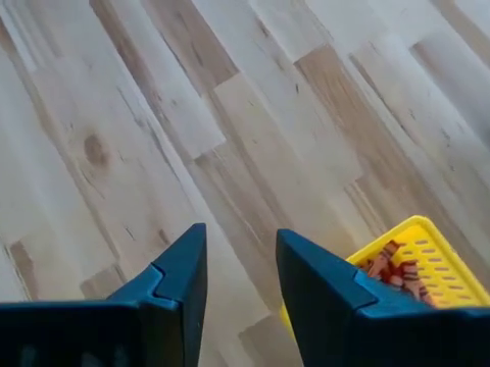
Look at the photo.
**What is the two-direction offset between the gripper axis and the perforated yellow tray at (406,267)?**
right: 12.6 centimetres / down: 8.6 centimetres

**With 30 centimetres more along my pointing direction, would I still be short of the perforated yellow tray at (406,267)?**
no

